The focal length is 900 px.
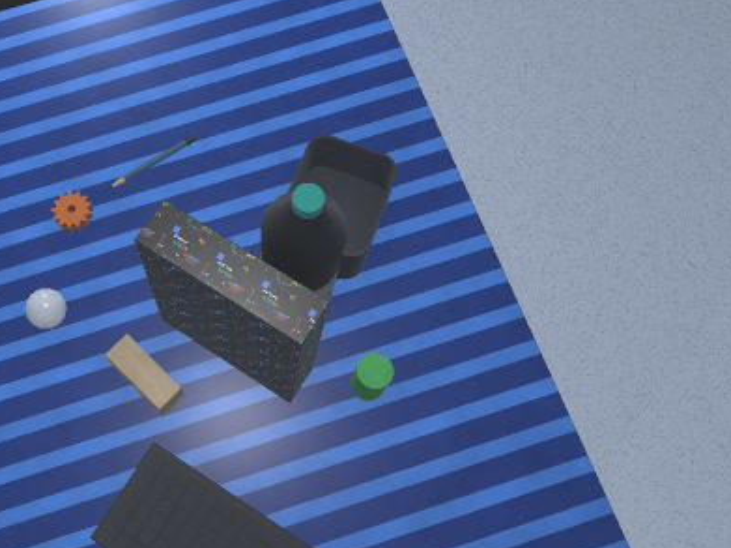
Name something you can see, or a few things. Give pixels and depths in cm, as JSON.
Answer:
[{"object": "gear", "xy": [77, 208], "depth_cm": 111.5}, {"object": "box", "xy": [232, 302], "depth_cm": 82.9}, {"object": "cylinder", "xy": [371, 376], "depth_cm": 103.5}, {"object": "ball", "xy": [45, 309], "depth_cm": 103.8}]

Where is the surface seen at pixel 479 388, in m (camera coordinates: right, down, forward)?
(0.134, 0.137, 1.120)

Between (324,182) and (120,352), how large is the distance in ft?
1.150

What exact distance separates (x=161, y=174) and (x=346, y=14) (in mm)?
357

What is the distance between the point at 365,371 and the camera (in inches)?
40.81

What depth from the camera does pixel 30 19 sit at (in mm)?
1219

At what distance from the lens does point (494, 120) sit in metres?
2.288

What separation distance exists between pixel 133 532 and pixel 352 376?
1.025 feet

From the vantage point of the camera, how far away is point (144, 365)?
3.395 feet

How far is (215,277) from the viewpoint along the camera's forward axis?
2.737 feet

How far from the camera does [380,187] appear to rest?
3.902 feet

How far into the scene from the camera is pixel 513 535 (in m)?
1.068

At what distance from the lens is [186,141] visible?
1.173 metres

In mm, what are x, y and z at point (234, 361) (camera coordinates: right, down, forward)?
(-156, 105, 1062)
